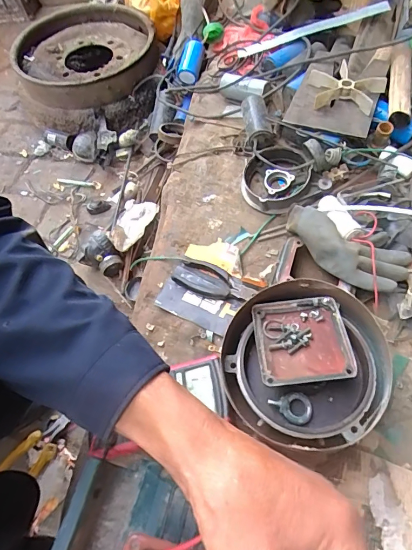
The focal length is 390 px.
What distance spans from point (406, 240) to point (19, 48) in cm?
123.3

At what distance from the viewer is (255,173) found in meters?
0.752

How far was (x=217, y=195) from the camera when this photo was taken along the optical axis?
74.4 cm

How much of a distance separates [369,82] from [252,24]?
19.06 inches

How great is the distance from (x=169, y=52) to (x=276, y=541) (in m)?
1.242

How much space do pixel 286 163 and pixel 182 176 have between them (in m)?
0.216

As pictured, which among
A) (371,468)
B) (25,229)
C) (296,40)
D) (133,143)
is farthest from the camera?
(133,143)

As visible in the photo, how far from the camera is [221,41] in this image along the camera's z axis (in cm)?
105.4

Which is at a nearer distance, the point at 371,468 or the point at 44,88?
the point at 371,468

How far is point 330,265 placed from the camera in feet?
1.840

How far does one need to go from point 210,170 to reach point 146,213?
0.209 metres

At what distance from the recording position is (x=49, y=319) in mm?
266

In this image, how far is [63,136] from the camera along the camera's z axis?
3.626 ft

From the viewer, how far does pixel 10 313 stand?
270 millimetres

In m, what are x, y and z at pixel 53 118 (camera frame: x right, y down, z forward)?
(-0.434, -0.448, 1.107)

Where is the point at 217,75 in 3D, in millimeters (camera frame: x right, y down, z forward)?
(28, -478, 901)

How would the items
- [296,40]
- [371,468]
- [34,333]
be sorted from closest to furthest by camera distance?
[34,333] < [371,468] < [296,40]

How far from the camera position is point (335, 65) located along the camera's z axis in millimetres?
795

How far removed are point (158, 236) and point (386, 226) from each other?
416 mm

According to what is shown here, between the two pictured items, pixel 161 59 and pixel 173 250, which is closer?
pixel 173 250

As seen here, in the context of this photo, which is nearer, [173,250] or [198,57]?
[173,250]

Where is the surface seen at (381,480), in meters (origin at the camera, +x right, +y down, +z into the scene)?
(0.200, 0.231, 0.463)

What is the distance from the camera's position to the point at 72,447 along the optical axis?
2.331 ft
